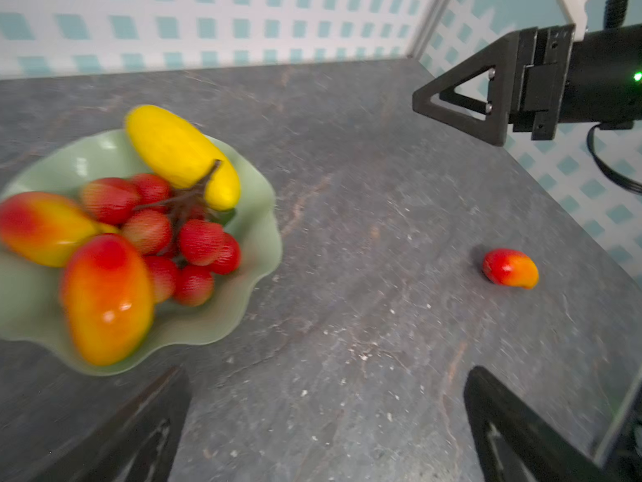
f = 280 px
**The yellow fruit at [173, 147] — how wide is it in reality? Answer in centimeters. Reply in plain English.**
A grasp on the yellow fruit at [173, 147] requires a jaw opening of about 5.3 cm.

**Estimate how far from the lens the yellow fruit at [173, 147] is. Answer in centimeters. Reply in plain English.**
Measured from the camera, the yellow fruit at [173, 147] is 25.6 cm away.

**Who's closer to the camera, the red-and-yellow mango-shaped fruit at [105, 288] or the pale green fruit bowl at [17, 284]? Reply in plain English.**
The nearer to the camera, of the red-and-yellow mango-shaped fruit at [105, 288] and the pale green fruit bowl at [17, 284], is the red-and-yellow mango-shaped fruit.

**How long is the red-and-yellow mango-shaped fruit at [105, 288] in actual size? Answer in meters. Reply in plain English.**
End to end, the red-and-yellow mango-shaped fruit at [105, 288] spans about 0.077 m.

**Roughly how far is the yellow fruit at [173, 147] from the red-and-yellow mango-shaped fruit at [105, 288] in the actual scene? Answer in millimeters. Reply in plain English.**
The segment joining the yellow fruit at [173, 147] and the red-and-yellow mango-shaped fruit at [105, 288] has a length of 133 mm.

